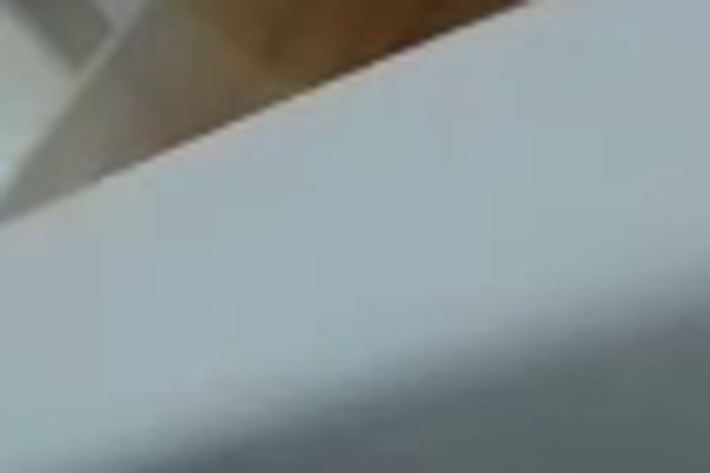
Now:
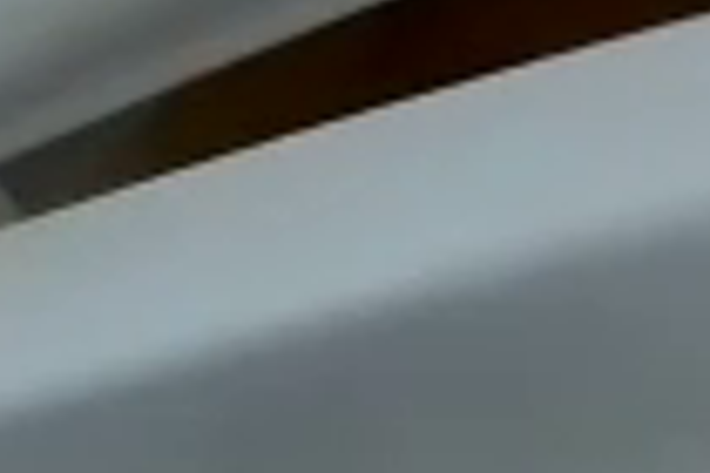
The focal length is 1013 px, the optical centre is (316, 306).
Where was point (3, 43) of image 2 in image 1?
out of view
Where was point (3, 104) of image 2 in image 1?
out of view
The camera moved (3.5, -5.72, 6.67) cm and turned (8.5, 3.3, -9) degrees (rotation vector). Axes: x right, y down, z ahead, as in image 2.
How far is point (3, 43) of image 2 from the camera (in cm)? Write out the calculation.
Same point in image 1: out of view, so can't triangulate
Depth ≈ 12.8 cm
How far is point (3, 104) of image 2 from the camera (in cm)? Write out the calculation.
Same point in image 1: out of view, so can't triangulate
Depth ≈ 13.9 cm
